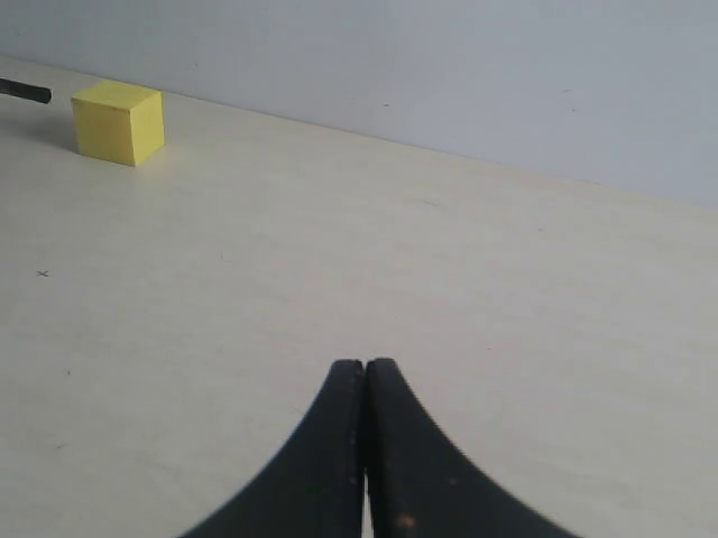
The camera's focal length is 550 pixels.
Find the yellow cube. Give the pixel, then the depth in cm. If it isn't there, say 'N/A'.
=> (118, 120), 47.3 cm
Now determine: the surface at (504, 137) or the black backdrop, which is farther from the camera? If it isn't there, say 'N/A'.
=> N/A
